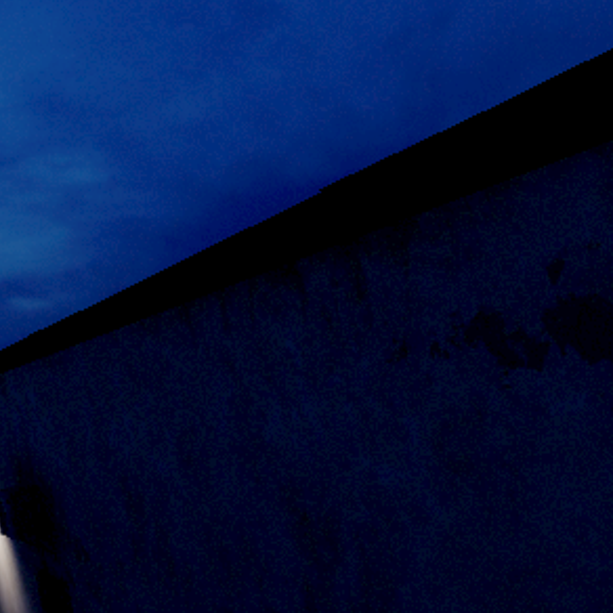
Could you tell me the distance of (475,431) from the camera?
9.73 ft

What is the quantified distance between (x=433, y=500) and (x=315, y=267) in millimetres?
1306

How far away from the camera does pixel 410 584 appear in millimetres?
3372

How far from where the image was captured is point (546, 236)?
2616 mm

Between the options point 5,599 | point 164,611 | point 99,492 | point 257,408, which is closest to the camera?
point 257,408

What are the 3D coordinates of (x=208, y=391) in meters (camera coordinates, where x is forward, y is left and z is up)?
(4.59, 0.69, -0.60)

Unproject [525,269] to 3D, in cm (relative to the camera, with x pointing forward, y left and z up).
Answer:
(270, -83, 13)

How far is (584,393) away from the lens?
2.58 metres

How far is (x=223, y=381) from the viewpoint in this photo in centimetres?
443

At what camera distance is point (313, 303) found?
12.0 ft

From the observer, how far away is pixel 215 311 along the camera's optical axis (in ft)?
14.4

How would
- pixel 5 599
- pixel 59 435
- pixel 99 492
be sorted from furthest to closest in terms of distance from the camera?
pixel 5 599 > pixel 59 435 > pixel 99 492

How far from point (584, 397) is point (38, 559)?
25.8 ft

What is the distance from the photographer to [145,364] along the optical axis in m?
5.26

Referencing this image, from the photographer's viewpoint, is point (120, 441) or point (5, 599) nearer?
point (120, 441)

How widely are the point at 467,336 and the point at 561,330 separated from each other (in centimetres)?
42

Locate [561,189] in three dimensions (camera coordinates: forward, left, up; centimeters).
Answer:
(255, -91, 42)

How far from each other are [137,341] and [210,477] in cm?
131

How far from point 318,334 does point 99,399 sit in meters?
3.22

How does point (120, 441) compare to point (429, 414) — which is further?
point (120, 441)

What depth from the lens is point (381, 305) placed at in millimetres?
3285

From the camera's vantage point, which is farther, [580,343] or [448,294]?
[448,294]

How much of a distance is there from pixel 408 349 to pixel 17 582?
8.62 meters
